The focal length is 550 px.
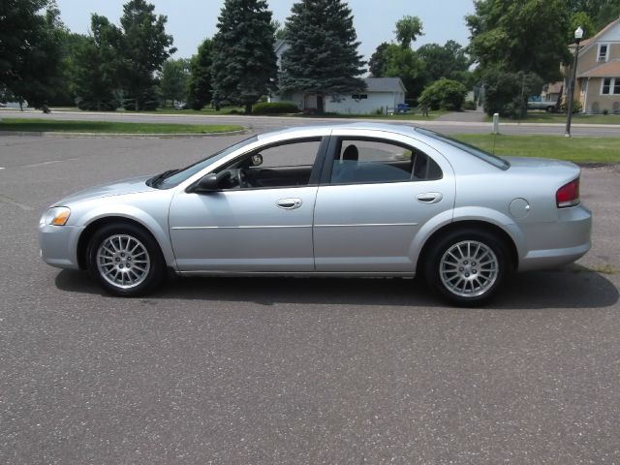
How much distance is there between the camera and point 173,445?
2.89 meters

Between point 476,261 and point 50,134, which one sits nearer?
point 476,261

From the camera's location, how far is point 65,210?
16.5 ft

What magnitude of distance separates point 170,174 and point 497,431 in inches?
150

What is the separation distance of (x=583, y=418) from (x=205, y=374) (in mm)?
2267

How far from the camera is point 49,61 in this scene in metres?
27.3

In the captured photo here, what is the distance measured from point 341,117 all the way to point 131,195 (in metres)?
44.2

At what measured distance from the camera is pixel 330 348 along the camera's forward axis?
3982 millimetres

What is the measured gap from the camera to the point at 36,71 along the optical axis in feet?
89.3

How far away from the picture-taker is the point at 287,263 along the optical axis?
4816mm

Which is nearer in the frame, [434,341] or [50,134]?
[434,341]

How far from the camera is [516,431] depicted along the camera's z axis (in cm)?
297

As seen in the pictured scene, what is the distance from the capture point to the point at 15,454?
9.23ft

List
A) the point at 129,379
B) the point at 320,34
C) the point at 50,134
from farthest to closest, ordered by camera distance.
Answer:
the point at 320,34, the point at 50,134, the point at 129,379

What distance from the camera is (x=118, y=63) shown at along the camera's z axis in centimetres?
6269

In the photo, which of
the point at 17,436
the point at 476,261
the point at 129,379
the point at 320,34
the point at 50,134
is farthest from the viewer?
the point at 320,34

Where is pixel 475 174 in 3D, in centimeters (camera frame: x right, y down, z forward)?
(139, -49, 466)

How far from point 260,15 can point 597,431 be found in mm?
51715

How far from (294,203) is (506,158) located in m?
2.37

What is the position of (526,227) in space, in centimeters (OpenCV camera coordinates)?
(179, -4, 459)

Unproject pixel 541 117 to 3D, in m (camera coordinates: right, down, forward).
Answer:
(18.75, -9.31, 44.97)

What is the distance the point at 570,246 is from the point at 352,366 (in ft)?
7.46

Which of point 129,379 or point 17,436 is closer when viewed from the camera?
point 17,436
